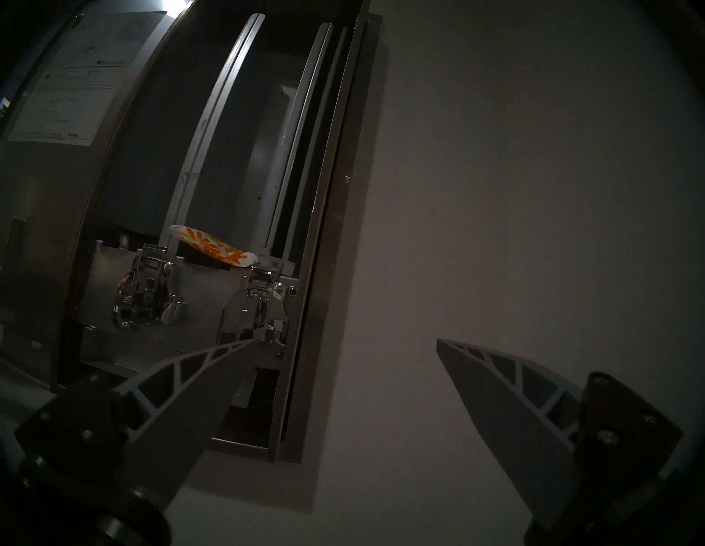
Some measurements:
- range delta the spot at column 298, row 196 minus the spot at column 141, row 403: 26.6 centimetres.
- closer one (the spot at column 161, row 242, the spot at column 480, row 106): The spot at column 161, row 242.
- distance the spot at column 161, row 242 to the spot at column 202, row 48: 33.9 centimetres.
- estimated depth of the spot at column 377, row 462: 31.7 centimetres.
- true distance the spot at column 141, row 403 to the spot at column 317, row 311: 26.4 centimetres.
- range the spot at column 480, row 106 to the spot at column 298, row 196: 35.4 centimetres.
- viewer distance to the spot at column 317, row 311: 32.0 centimetres.
